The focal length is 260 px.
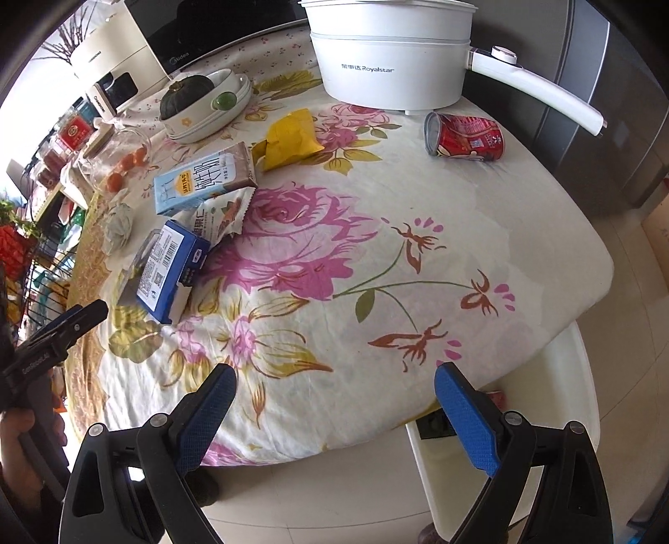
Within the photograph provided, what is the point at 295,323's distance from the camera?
197 millimetres

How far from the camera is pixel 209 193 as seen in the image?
231mm

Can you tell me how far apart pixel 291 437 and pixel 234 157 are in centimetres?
26.0

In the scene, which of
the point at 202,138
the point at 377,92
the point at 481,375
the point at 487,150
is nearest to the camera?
the point at 481,375

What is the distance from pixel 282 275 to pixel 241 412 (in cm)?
11.9

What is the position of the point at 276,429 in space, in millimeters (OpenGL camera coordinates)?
(-45, -100, -170)

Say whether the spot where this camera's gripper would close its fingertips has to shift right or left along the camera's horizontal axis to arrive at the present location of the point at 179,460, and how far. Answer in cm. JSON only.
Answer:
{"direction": "left", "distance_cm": 4.9}

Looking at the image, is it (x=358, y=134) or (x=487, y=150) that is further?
(x=358, y=134)

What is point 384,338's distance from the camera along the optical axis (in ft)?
0.59

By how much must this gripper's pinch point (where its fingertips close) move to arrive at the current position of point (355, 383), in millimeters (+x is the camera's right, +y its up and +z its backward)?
(12, -26, -43)

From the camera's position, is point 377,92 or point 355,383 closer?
point 355,383

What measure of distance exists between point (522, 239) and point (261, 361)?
9.97 inches

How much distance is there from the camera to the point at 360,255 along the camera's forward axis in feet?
0.69

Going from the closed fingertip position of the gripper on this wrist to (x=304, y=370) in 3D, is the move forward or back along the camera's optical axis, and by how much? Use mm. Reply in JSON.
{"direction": "forward", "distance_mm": 52}

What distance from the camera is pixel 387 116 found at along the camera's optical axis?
277 mm

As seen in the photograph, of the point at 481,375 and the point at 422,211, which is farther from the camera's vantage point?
the point at 422,211

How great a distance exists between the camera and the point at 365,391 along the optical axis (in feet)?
0.56

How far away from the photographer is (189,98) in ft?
0.87

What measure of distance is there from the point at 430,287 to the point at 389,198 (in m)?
0.10

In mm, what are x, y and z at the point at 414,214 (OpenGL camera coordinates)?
(71, 72, -216)

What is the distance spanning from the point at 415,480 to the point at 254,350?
427mm

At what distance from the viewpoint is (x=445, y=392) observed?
0.322 feet

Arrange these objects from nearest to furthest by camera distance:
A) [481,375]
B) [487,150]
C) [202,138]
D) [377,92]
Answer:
[481,375] → [487,150] → [377,92] → [202,138]

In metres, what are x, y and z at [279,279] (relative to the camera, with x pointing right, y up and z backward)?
(-0.048, 0.013, -0.213)

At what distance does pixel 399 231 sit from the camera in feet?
0.70

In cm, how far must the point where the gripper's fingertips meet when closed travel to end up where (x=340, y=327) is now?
6.2

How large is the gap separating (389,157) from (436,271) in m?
0.14
